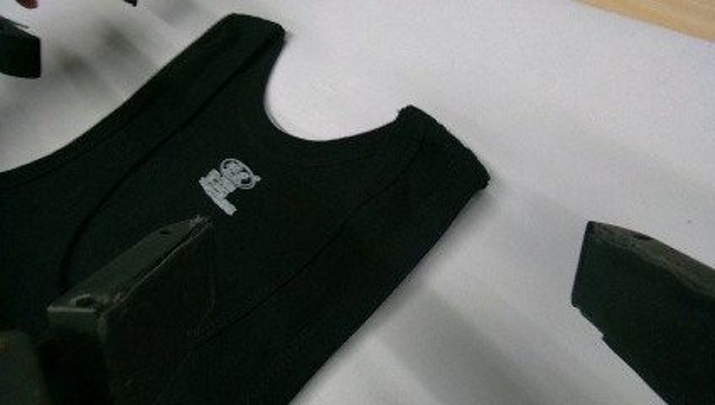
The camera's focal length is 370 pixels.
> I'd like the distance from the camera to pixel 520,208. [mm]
145 millimetres
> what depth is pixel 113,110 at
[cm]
23.3 centimetres
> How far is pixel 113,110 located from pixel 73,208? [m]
0.072 metres
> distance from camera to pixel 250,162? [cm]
18.4 centimetres
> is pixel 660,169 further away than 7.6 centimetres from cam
yes
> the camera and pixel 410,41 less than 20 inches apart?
yes
